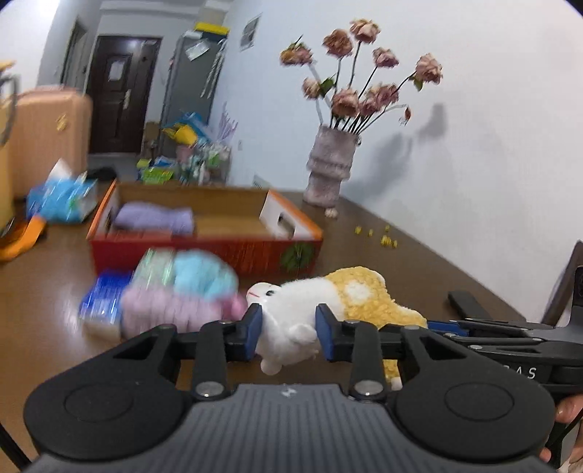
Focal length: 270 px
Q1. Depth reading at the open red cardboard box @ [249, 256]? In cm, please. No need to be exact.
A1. 37

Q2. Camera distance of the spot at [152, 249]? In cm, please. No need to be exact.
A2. 29

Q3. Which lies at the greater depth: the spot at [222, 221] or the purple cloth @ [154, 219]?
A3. spot at [222, 221]

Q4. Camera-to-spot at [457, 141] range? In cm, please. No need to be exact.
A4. 62

